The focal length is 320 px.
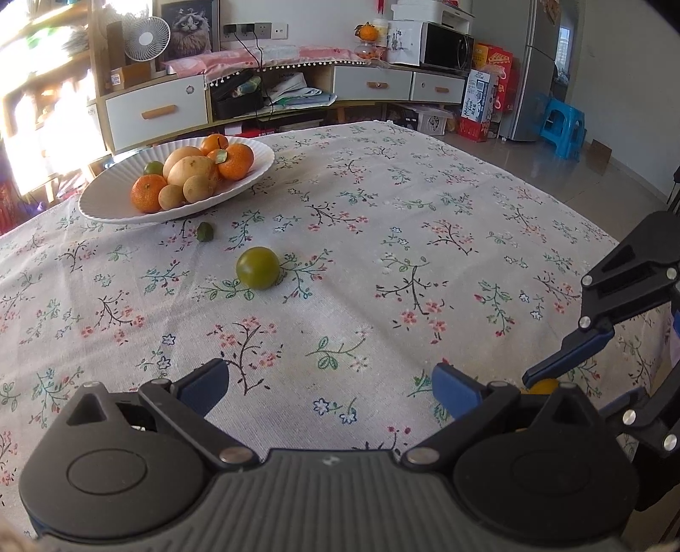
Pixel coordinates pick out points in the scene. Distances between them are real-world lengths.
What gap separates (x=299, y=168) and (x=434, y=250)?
0.652 feet

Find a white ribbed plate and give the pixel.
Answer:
[254, 146]

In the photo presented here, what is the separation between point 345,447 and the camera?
0.14 meters

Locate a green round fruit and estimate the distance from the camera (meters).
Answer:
(258, 268), 0.206 meters

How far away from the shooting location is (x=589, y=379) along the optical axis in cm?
15.4

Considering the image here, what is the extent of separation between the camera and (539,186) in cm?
129.9

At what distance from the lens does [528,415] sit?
0.08 m

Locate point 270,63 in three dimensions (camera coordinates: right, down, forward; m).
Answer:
(-0.228, -0.861, 0.963)

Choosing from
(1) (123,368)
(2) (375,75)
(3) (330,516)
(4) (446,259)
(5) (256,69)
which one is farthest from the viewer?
(2) (375,75)

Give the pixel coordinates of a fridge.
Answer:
(531, 68)

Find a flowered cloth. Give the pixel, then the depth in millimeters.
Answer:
(425,254), 244 millimeters

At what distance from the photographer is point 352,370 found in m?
0.17

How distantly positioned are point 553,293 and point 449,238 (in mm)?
105

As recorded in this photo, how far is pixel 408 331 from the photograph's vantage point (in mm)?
187

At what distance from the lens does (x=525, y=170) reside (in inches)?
56.98

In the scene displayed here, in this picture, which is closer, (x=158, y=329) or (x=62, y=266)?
(x=158, y=329)

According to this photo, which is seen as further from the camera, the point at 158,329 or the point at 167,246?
the point at 167,246

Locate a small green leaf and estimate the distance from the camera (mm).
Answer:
(205, 231), 261 mm

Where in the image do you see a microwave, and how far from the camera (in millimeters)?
[446,46], 1242 millimeters

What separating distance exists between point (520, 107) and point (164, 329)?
7.667 ft

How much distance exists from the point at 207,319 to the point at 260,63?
1156 millimetres

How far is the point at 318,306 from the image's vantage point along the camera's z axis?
7.93 inches

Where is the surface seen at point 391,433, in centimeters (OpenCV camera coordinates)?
(3.0, 7.1, 14.2)
